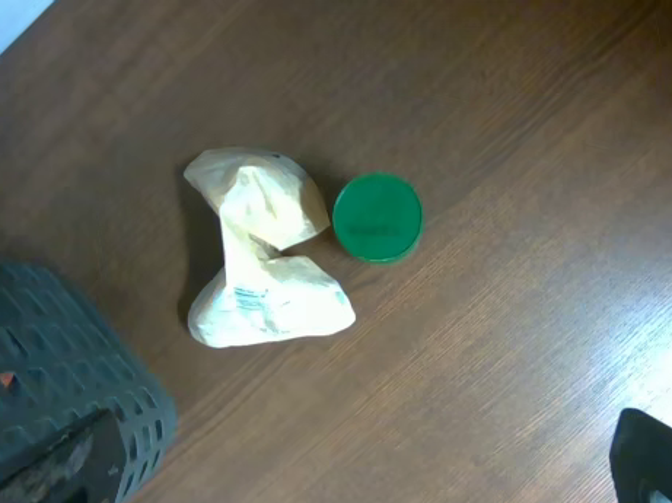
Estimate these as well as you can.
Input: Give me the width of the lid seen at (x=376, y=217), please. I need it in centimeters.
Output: Somewhere near 7 cm.
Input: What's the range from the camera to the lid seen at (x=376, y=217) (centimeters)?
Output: Approximately 35 cm.
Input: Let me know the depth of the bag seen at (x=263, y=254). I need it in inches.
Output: 15 in.
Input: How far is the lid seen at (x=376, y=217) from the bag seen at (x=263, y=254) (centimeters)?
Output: roughly 10 cm
